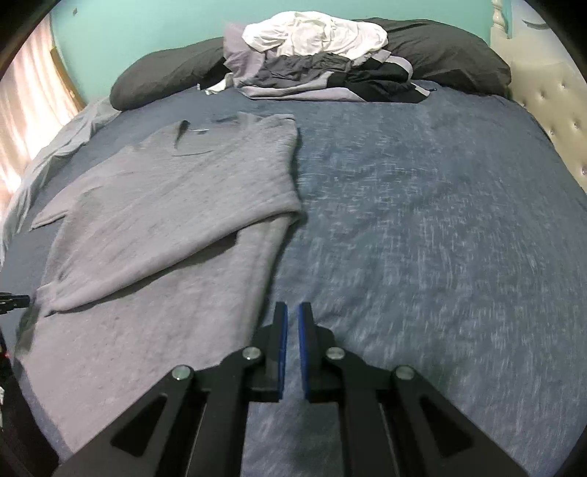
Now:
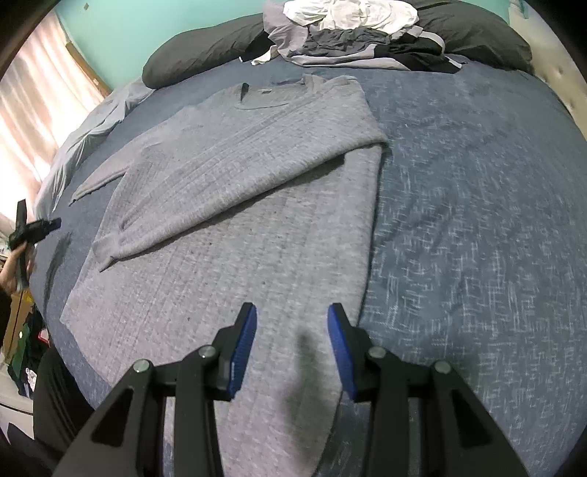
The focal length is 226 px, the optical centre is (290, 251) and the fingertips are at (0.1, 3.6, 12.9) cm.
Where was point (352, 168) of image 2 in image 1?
[239, 255]
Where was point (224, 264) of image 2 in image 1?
[124, 344]
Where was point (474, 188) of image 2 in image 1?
[408, 266]
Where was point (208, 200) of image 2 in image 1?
[117, 271]
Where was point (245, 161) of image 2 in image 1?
[152, 229]
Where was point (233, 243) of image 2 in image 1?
[132, 324]
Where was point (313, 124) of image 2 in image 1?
[223, 184]
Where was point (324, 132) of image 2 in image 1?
[228, 197]
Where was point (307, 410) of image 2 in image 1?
out of view
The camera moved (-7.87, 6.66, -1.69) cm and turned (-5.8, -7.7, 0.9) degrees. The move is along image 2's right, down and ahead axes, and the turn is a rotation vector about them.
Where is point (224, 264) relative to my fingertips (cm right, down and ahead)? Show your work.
Same point in image 1: (124, 344)
Lens distortion: too large to triangulate
Estimated depth: about 21.8 cm
Right of the camera: about -6.6 cm
Down from the camera: about 1.3 cm
Offset = (right, down, depth) - fingertips = (-6.6, 1.3, 21.8) - (0.1, 3.6, 12.9) = (-6.7, -2.3, 8.9) cm
Between the fingers? no
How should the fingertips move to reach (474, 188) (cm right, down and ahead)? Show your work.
Same point in image 1: (408, 266)
Lens distortion: too large to triangulate
Estimated depth: about 18.6 cm
Right of the camera: about 21.0 cm
Down from the camera: about -7.2 cm
Offset = (right, down, depth) - fingertips = (21.0, -7.2, 18.6) - (0.1, 3.6, 12.9) = (20.9, -10.8, 5.7) cm
Between the fingers? no
